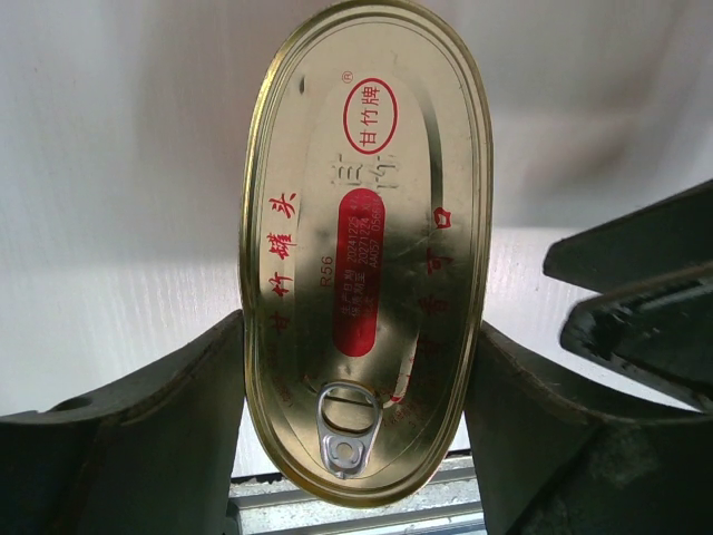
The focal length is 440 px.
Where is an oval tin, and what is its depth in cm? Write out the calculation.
Pixel: (364, 234)
Edges: (241, 247), (487, 258)
Size in the image = √((487 − 241)² + (258 − 247)²) = 246 px
True size ≈ 6.9 cm
Depth = focal length × true size / size in the image = 440 × 6.9 / 246 = 12.3 cm
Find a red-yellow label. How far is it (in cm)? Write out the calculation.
Pixel: (362, 212)
Edges: (352, 356), (363, 189)
Size in the image = √((363 − 352)² + (356 − 189)²) = 167 px
True size ≈ 4.7 cm
Depth = focal length × true size / size in the image = 440 × 4.7 / 167 = 12.4 cm
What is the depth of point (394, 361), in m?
0.122
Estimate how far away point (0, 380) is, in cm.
18.4
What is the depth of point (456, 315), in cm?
11.7
